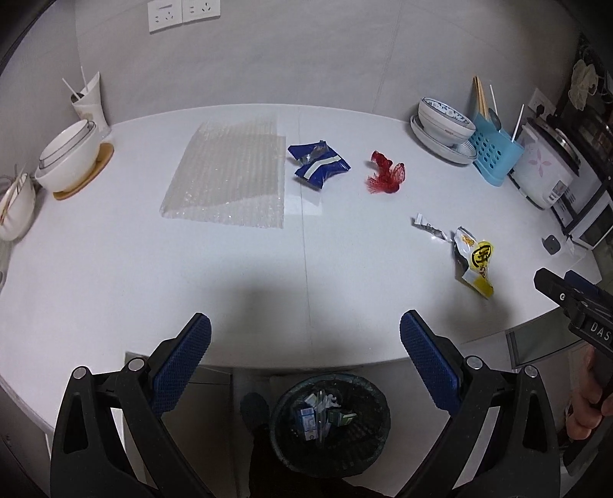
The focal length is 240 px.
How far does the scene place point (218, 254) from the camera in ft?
0.852

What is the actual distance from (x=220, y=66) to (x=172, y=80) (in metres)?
0.125

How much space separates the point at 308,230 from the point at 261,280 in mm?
86

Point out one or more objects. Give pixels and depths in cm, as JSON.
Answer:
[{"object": "white counter", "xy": [114, 268], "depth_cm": 23.1}]

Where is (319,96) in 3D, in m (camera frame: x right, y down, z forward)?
(0.036, -0.371, 0.475)

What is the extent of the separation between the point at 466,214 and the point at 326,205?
0.265 meters

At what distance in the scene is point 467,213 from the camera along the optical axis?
351 millimetres

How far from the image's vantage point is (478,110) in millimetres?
407

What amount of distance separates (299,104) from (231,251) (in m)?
0.429

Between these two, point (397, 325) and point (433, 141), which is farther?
point (433, 141)

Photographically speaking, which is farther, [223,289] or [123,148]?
[123,148]

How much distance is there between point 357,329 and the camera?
0.756 feet

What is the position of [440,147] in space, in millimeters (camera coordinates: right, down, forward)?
(286, -221, 403)

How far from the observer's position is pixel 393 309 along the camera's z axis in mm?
245

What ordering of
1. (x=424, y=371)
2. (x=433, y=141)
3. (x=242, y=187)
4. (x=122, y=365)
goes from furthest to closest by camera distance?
1. (x=433, y=141)
2. (x=242, y=187)
3. (x=122, y=365)
4. (x=424, y=371)

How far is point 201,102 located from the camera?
455 mm

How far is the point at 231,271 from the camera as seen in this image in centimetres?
25.1

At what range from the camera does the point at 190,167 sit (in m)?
0.334
